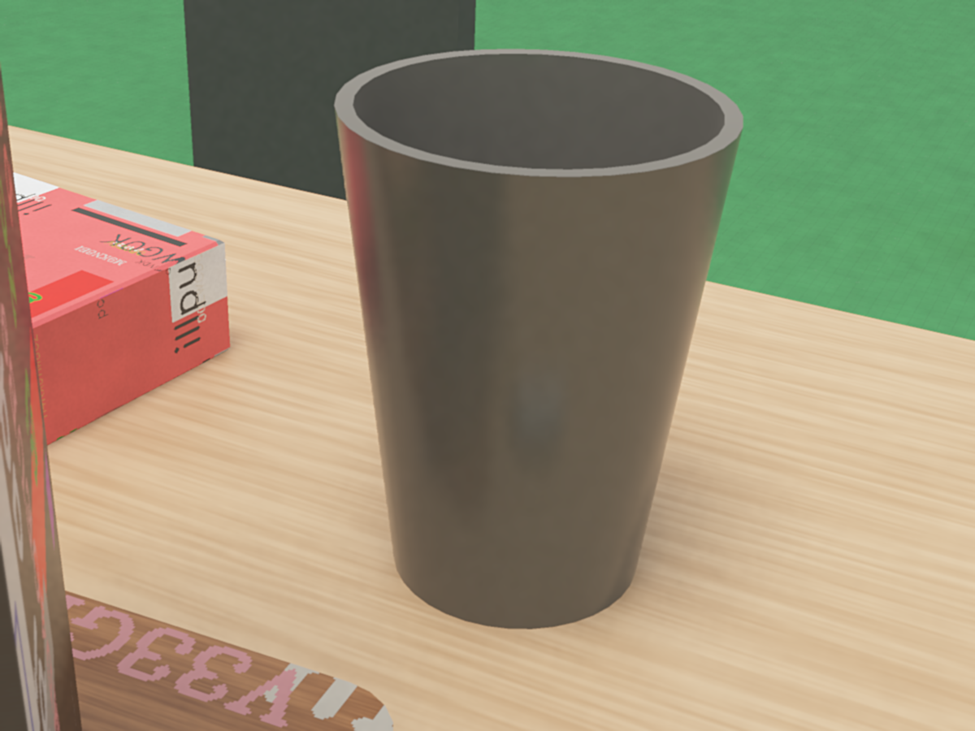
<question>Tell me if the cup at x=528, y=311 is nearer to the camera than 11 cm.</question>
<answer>no</answer>
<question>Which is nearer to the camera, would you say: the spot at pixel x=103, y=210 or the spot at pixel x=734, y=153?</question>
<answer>Of the spot at pixel x=103, y=210 and the spot at pixel x=734, y=153, the lower depth value goes to the spot at pixel x=734, y=153.</answer>
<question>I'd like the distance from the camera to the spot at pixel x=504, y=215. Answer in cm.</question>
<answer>In camera coordinates, the spot at pixel x=504, y=215 has a depth of 21.8 cm.</answer>
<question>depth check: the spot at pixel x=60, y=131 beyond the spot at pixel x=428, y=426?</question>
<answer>yes</answer>
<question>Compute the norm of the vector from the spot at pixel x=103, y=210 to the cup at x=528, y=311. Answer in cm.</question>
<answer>Measured point to point, the spot at pixel x=103, y=210 and the cup at x=528, y=311 are 16.7 cm apart.</answer>
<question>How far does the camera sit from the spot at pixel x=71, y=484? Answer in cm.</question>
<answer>The range from the camera to the spot at pixel x=71, y=484 is 30.2 cm.</answer>
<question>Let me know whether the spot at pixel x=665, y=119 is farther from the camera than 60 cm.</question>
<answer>no</answer>
